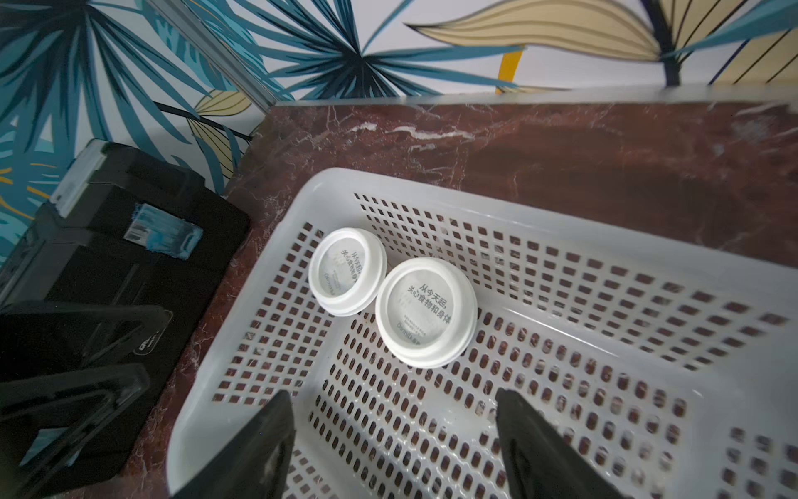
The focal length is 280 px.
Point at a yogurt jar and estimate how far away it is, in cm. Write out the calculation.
Location: (425, 305)
Edges: (375, 312), (476, 312)
Apparent span = 476 - 375 = 101 px
Physical span: about 6.9 cm
Distance = focal length * physical span / apparent span = 280 * 6.9 / 101 = 19.1 cm
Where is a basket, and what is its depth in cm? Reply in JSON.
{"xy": [638, 331], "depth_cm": 17.1}
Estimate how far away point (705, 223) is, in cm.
20.5
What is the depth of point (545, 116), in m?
0.294
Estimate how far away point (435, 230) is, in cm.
22.0
